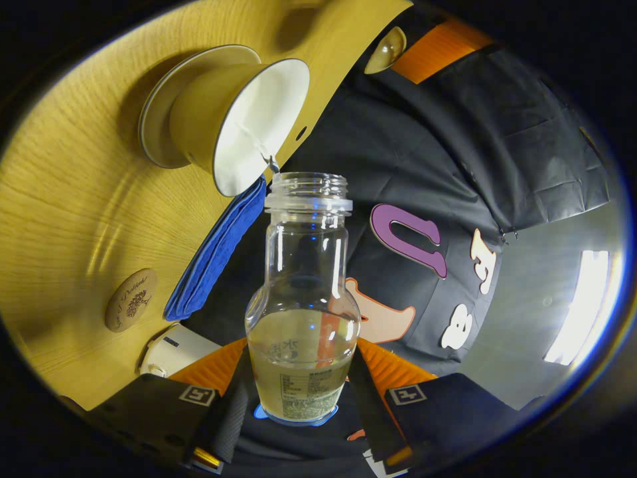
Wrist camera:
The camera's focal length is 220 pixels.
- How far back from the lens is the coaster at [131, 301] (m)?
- It's about 0.154 m away.
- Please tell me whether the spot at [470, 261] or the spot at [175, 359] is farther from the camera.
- It's the spot at [470, 261].
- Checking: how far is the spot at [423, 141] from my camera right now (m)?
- 0.783 m.
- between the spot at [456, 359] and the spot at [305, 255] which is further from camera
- Probably the spot at [456, 359].
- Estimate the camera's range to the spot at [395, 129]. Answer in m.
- About 0.785 m.
